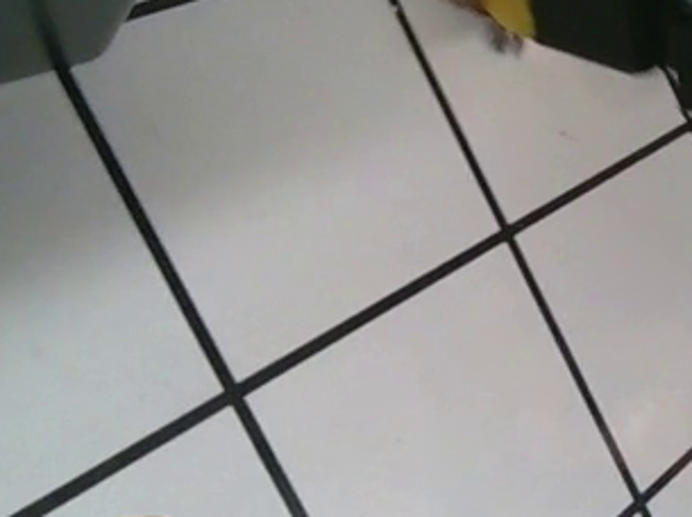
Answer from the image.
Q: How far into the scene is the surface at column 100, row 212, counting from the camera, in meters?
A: Its depth is about 0.232m.
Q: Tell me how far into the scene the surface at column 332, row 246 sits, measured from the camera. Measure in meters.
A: Roughly 0.256m.
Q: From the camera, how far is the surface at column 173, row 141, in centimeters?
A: I'd estimate 24.2cm.
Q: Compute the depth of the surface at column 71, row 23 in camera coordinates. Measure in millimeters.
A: Estimated at 201mm.
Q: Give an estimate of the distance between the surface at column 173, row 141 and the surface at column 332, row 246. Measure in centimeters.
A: Straight line: 5.1cm.
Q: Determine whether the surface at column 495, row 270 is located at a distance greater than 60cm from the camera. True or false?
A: False.
